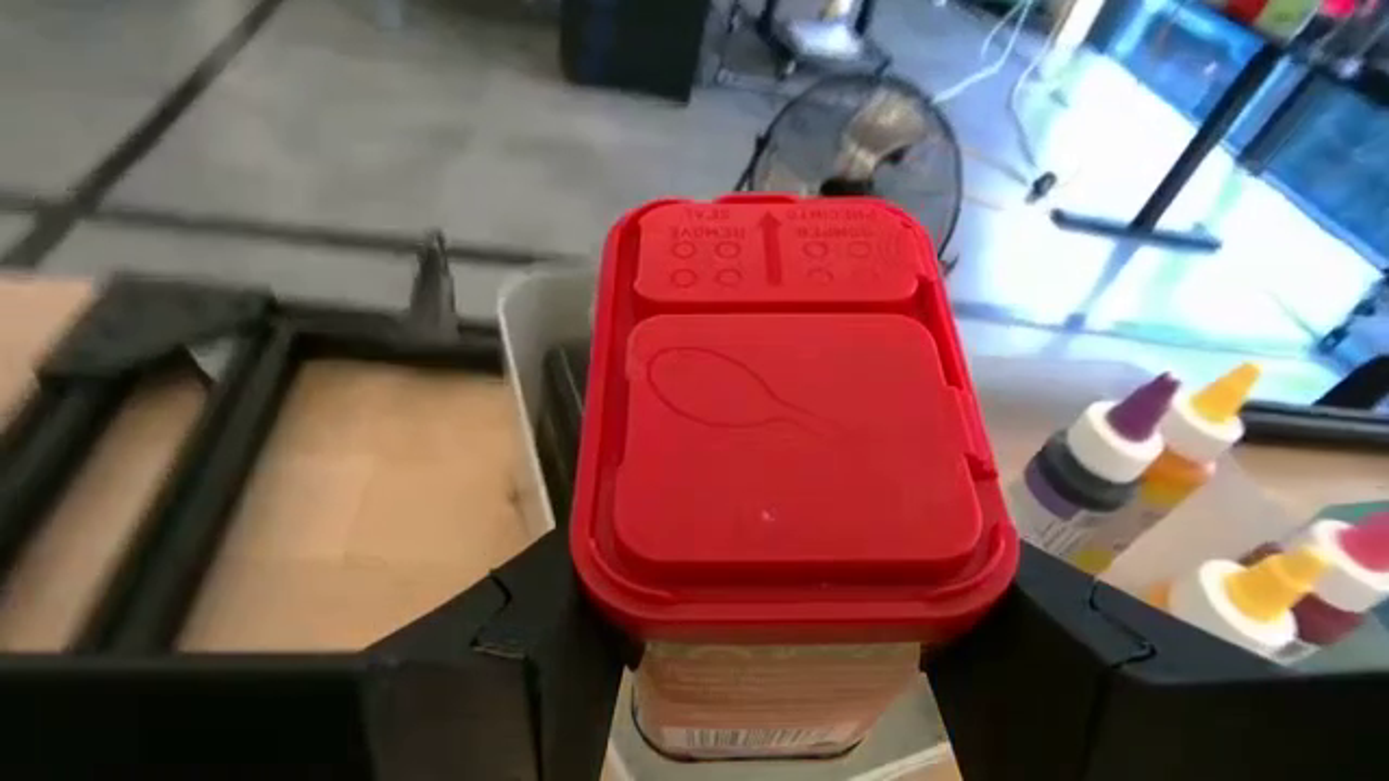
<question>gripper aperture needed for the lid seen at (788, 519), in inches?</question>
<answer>1.8 in</answer>
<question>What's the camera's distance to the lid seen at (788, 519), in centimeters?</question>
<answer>7.1 cm</answer>
